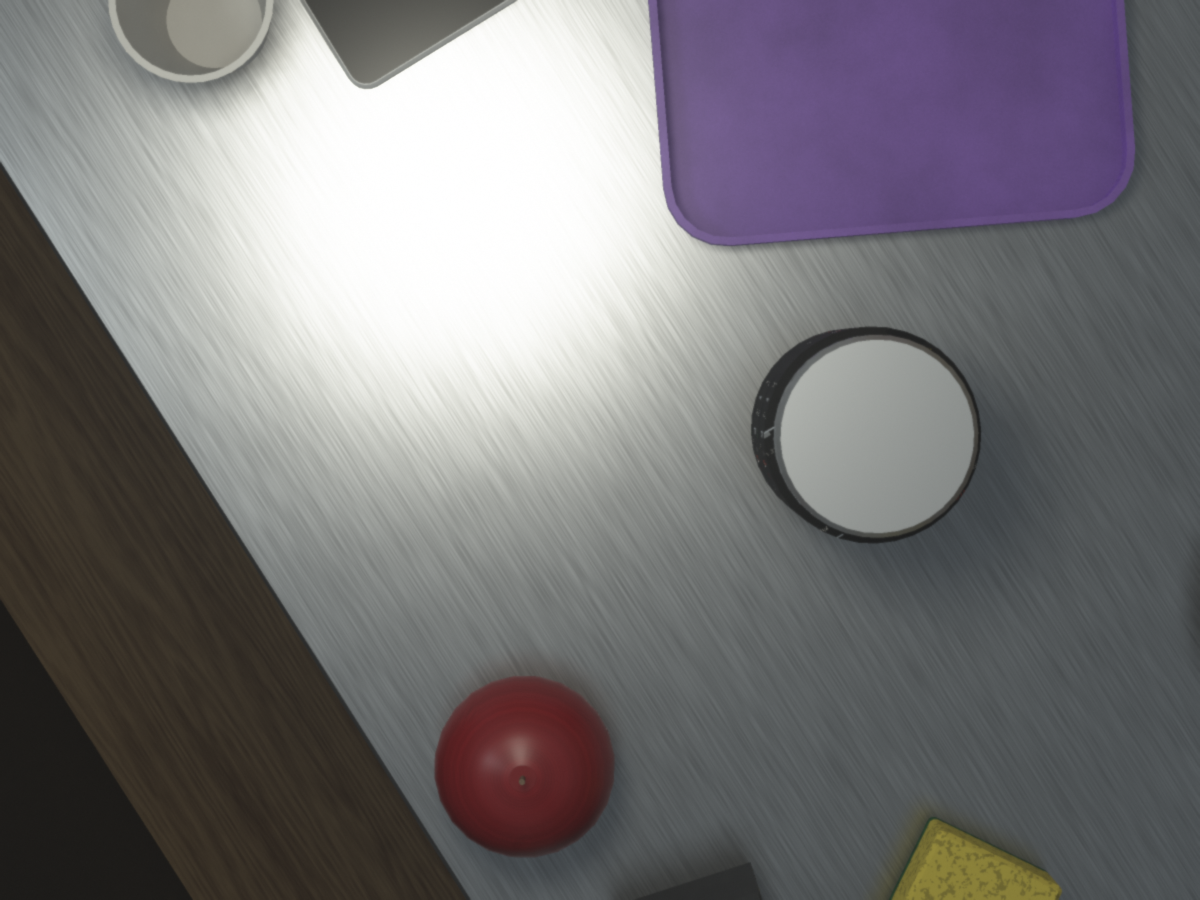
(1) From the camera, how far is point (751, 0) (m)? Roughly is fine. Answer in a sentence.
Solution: As far as I can tell, point (751, 0) is 1.3 m from the camera.
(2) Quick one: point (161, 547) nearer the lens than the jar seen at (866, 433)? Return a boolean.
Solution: false
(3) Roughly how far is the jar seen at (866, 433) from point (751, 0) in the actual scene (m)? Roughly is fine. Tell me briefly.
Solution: Straight-line distance, the jar seen at (866, 433) to point (751, 0): 0.2 m.
